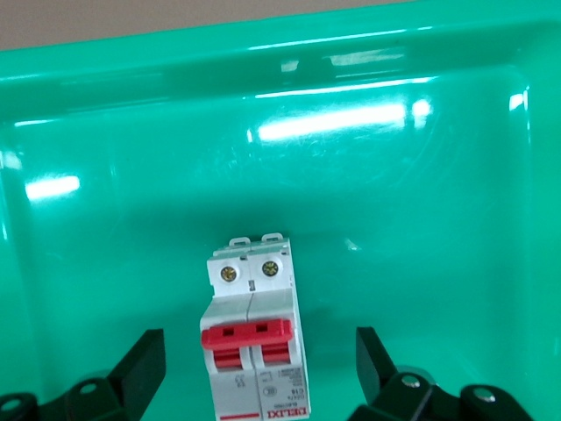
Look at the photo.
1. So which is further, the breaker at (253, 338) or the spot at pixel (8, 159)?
spot at pixel (8, 159)
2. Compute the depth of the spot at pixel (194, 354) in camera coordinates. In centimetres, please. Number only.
19.3
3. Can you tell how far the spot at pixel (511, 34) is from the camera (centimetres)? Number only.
15.0
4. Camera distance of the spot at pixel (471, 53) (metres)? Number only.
0.159
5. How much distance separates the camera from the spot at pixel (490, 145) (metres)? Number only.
0.174
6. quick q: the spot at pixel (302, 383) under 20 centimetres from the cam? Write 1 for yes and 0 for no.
1
